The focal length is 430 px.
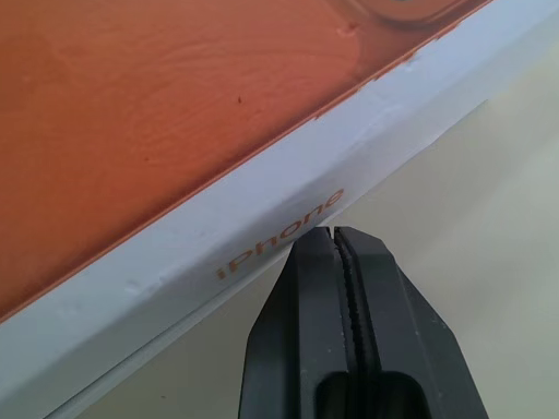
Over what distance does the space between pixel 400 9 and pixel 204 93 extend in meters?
0.04

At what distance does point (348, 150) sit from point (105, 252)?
44 mm

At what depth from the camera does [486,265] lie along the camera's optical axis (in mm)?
121

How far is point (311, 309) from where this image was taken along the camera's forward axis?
0.07 metres

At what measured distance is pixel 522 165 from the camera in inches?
5.21

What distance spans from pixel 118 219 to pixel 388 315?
0.05 metres

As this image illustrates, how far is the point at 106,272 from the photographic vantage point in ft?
0.22

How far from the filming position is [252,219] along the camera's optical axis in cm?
7.0

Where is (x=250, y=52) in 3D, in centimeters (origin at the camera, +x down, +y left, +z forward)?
(-3.1, 0.6, 8.7)

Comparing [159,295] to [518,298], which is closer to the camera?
[159,295]

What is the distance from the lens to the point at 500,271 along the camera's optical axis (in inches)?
4.75

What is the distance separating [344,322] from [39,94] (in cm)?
7.0

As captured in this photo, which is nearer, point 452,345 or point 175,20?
point 452,345

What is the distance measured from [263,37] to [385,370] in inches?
2.64

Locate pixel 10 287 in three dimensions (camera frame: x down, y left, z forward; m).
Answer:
(0.013, 0.045, 0.072)

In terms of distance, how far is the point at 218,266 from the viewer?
0.07 m

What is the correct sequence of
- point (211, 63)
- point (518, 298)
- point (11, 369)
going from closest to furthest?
1. point (11, 369)
2. point (211, 63)
3. point (518, 298)

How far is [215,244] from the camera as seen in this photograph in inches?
2.71

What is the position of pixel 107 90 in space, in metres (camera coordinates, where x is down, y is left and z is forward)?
(-0.023, 0.033, 0.083)

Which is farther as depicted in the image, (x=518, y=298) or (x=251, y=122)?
(x=518, y=298)

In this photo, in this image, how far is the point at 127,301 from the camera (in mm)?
65

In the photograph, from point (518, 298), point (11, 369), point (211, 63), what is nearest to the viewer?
point (11, 369)
